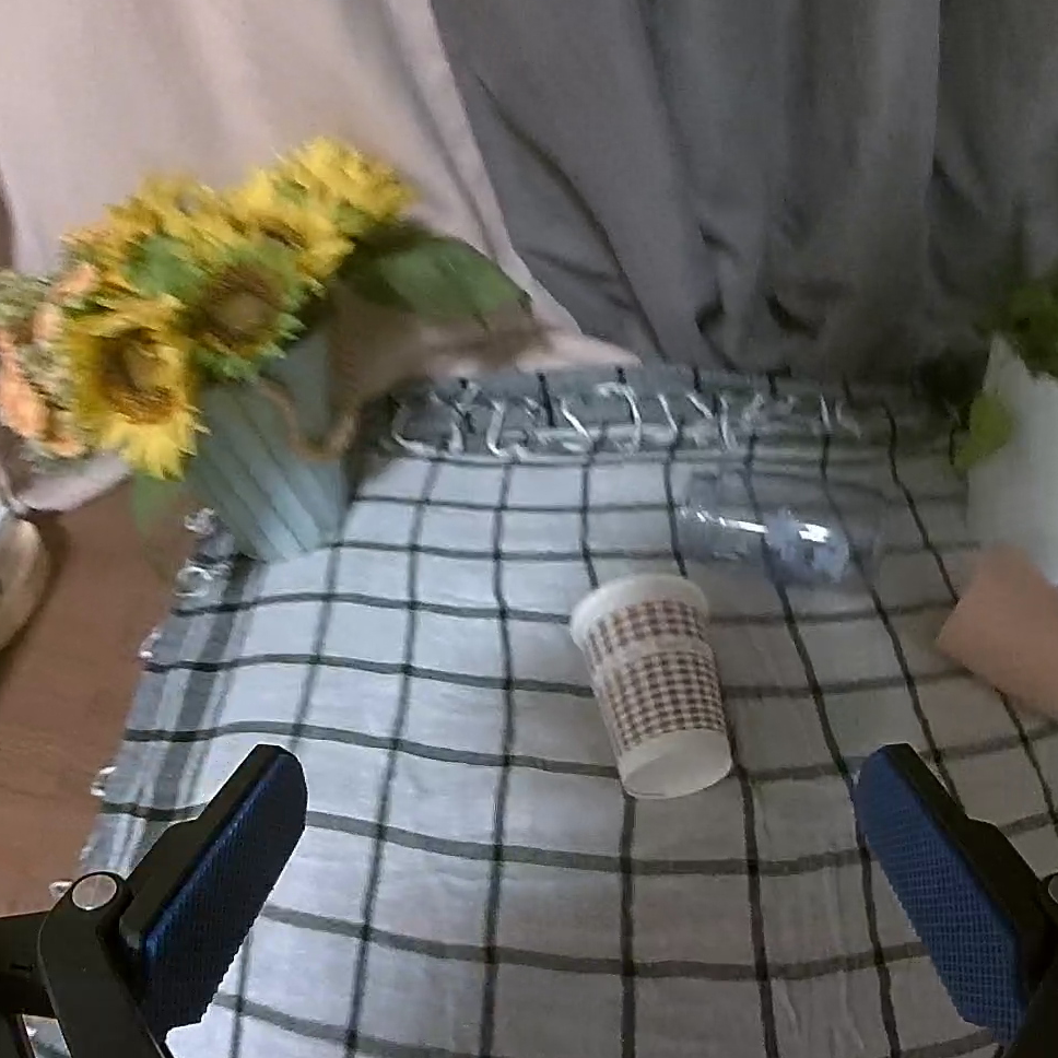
larger camera distance the plaid cloth @ (513, 994) or the patterned paper cup	The patterned paper cup.
the patterned paper cup major axis length	11.1 cm.
the patterned paper cup breadth	5.7 cm.
